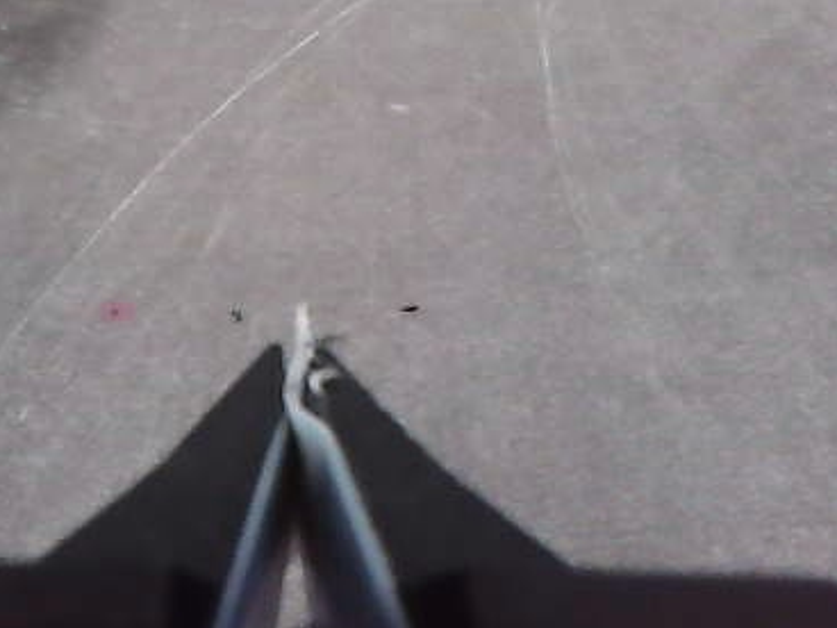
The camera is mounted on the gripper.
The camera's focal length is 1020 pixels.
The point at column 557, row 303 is 0 cm above the work surface.
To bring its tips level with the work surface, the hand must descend 11 cm.
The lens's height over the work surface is 21 cm.
